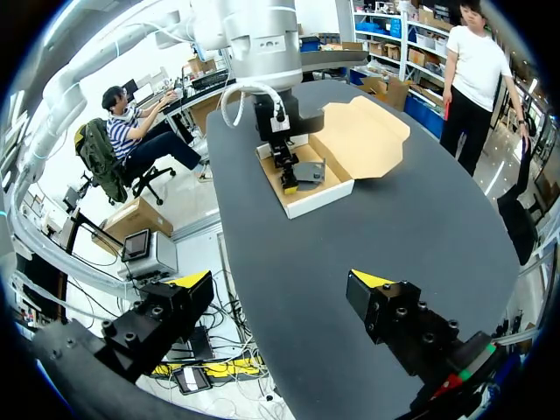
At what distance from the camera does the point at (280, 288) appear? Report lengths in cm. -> about 27.8 cm
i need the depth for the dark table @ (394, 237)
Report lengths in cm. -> about 29.1 cm
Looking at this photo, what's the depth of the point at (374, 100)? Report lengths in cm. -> about 59.9 cm
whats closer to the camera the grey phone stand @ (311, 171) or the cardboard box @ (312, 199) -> the cardboard box
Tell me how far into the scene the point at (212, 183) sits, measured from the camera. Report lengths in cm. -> about 153.8 cm
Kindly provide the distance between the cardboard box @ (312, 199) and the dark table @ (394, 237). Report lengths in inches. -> about 6.7 in
